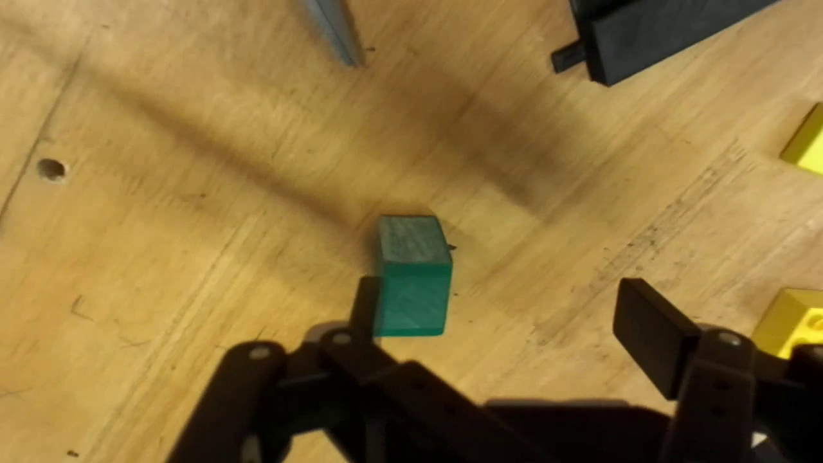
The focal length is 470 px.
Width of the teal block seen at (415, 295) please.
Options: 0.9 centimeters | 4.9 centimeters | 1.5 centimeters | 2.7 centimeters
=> 2.7 centimeters
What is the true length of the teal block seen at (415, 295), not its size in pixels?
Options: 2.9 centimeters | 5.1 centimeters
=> 5.1 centimeters
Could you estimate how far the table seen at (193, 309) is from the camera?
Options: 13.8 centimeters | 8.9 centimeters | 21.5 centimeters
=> 21.5 centimeters
